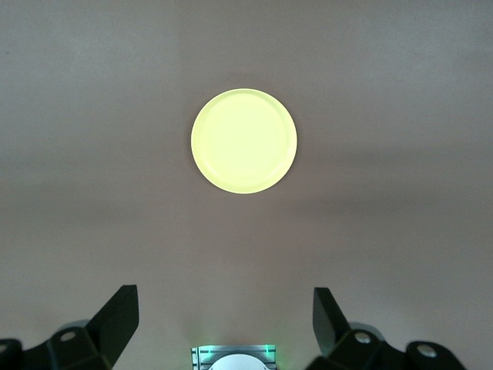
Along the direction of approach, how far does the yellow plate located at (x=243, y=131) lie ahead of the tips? Around 384 millimetres.
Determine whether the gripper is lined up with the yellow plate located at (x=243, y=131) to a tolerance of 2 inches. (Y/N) N.
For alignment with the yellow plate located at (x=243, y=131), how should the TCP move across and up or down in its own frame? 6 millimetres right and 114 millimetres up.
